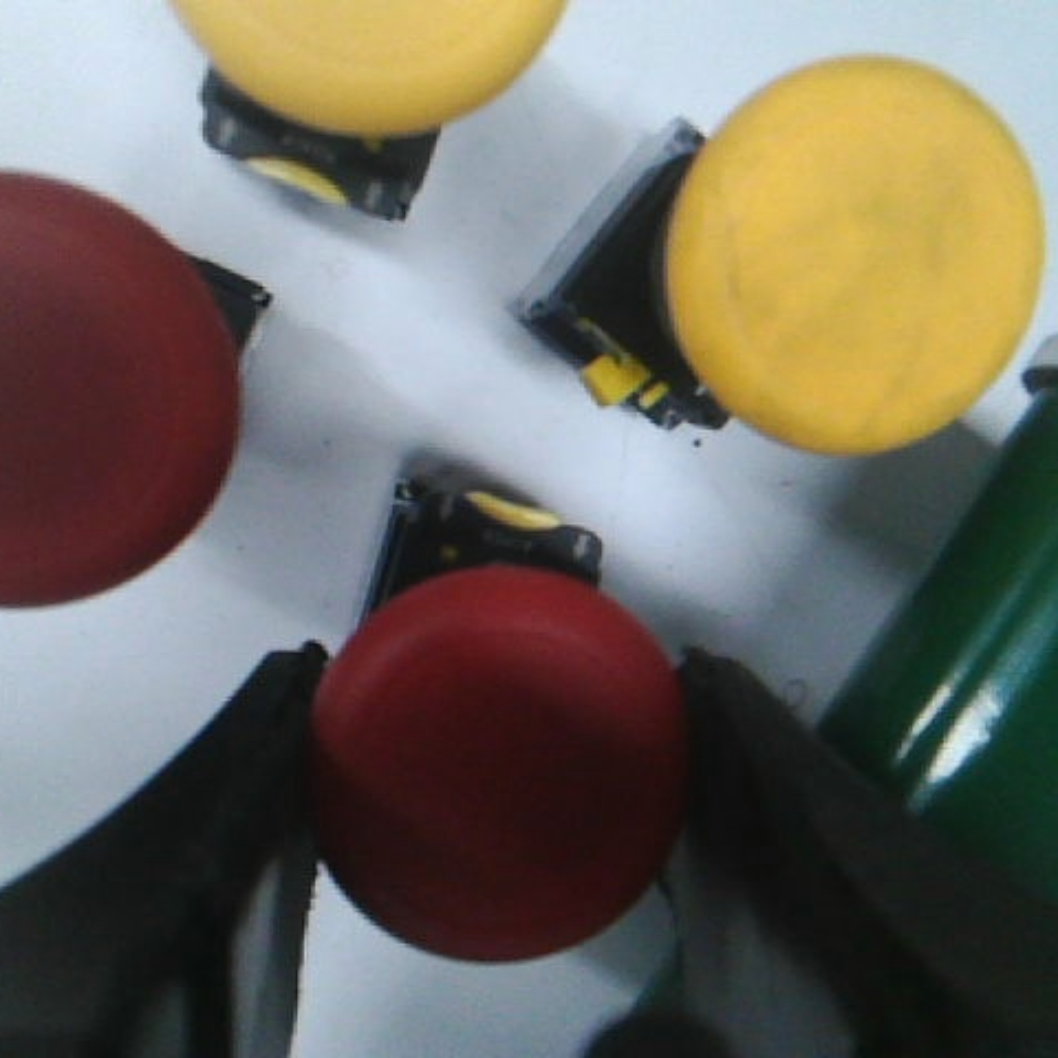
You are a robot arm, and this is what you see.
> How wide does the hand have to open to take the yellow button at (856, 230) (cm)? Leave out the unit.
3.7
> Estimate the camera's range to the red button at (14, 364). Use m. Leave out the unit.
0.093
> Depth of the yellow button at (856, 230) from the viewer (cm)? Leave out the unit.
10.3
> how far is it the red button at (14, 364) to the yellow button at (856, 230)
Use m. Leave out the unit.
0.077
